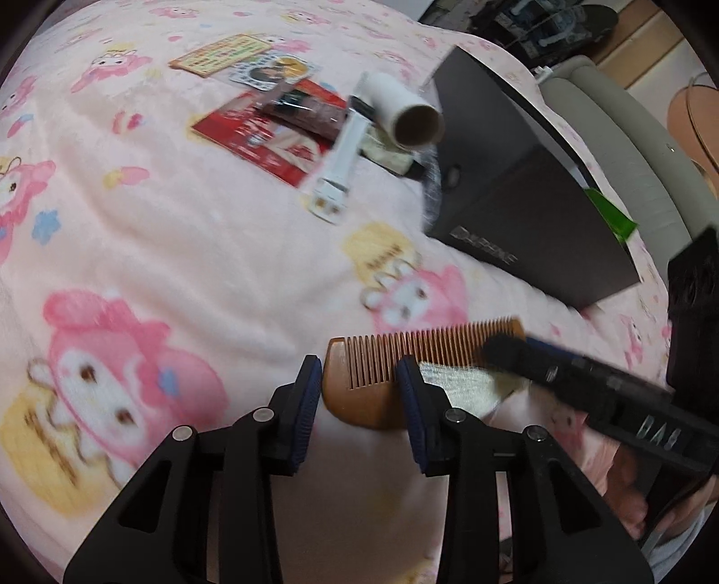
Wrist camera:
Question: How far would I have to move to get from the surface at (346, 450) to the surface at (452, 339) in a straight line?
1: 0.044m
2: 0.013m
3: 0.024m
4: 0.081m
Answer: 4

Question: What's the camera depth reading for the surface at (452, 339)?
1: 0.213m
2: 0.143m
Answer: 2

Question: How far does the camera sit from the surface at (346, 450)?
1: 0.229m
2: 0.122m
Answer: 2

